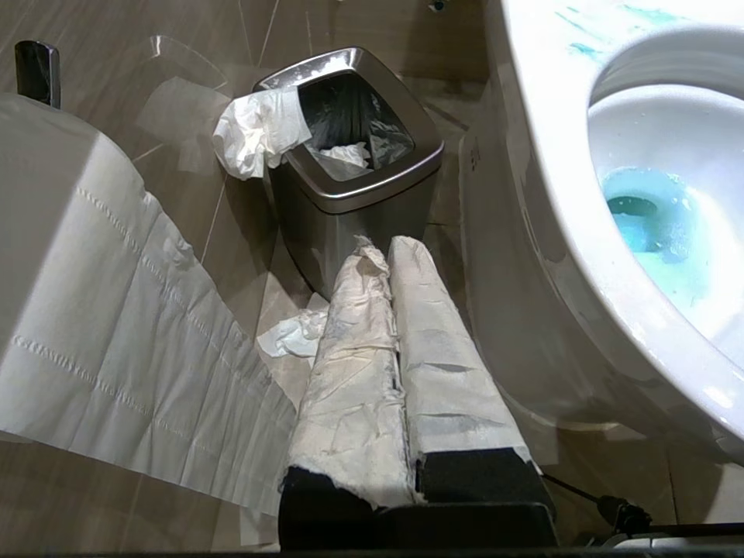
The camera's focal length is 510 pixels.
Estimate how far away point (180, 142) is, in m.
0.468
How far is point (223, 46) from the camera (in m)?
0.550
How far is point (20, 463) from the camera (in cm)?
28.1
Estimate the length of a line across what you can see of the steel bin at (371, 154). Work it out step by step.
Actual span ≈ 21.4 cm
Edges: (274, 196), (435, 127)
Span in the image = √((435 − 274)² + (196 − 127)²) = 175 px
